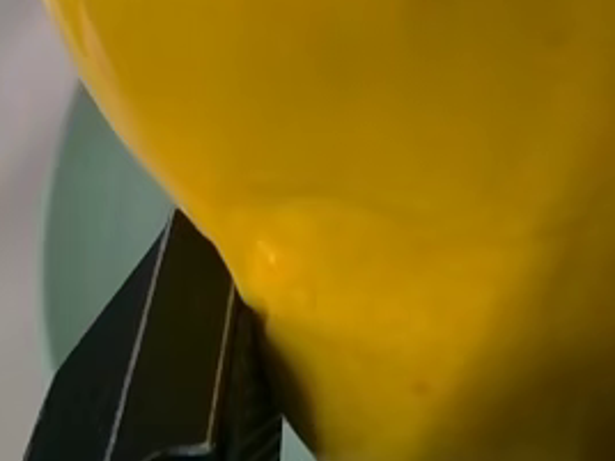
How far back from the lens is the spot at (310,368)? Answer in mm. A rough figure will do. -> 69 mm
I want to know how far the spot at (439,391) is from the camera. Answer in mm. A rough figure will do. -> 64 mm
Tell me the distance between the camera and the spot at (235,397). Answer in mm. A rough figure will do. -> 64 mm
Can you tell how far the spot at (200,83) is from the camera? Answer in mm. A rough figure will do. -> 56 mm
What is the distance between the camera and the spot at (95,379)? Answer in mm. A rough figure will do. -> 64 mm
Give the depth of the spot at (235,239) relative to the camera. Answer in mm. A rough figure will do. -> 64 mm
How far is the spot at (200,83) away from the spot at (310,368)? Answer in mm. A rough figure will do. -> 24 mm
